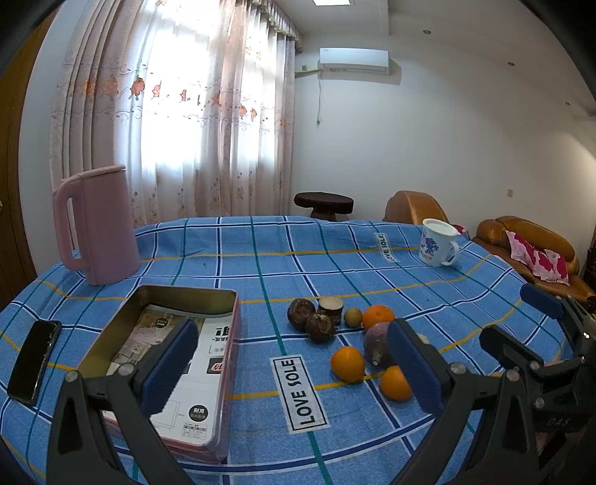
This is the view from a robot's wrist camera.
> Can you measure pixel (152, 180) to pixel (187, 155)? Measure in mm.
roughly 301 mm
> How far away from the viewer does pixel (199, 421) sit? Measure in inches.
roughly 6.0 in
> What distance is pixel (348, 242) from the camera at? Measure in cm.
roughly 51.9 cm
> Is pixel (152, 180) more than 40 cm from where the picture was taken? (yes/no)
yes
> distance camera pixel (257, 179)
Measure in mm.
roughly 2087 mm
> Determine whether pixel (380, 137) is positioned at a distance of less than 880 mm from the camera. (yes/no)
no
